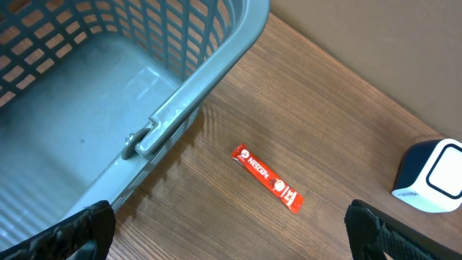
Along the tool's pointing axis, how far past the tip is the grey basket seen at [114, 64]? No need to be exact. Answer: about 355 mm
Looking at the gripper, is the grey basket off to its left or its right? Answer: left
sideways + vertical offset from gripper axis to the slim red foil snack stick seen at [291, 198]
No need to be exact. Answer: right by 108 mm, down by 222 mm
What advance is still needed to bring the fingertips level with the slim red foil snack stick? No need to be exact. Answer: about 254 mm
